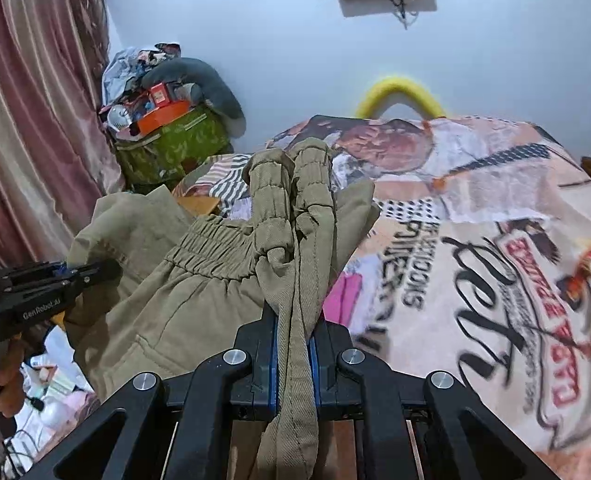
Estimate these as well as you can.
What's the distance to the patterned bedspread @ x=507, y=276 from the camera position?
About 27.1 centimeters from the camera.

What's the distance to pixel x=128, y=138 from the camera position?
About 131.8 centimeters from the camera.

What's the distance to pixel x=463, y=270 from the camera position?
About 29.3 centimeters from the camera.

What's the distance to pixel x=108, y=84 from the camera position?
About 135.5 centimeters from the camera.

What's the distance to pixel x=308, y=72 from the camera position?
About 122.7 centimeters from the camera.

